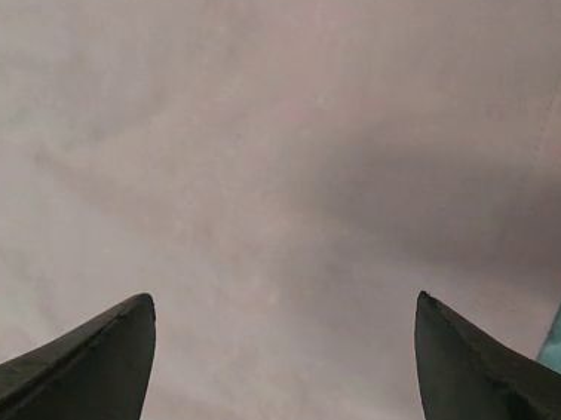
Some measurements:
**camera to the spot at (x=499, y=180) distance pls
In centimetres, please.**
about 16.7 centimetres

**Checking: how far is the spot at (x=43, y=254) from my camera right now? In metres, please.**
about 0.233 metres

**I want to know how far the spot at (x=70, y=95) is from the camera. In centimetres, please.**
about 20.3 centimetres

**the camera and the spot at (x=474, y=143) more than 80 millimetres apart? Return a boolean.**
true

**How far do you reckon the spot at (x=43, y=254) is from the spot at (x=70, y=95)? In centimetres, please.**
about 6.7 centimetres

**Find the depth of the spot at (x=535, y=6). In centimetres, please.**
about 14.9 centimetres

